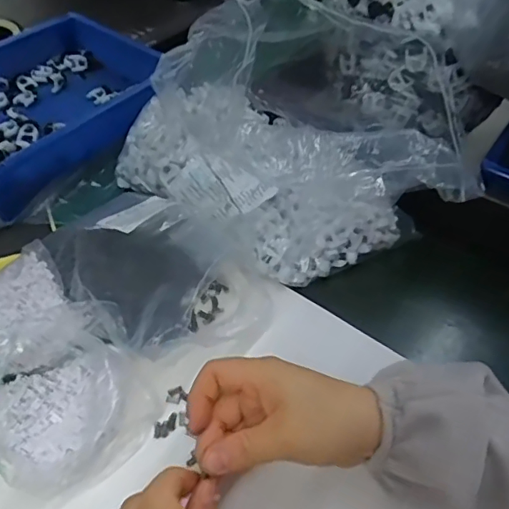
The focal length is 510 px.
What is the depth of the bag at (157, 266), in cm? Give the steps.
Endpoints: (78, 219), (245, 350)
Real span ≈ 18.5 cm
Apparent span = √((245 − 78)² + (350 − 219)²) = 212 px
Distance = focal length × real span ÷ apparent span = 510 × 18.5 ÷ 212 = 44.5 cm
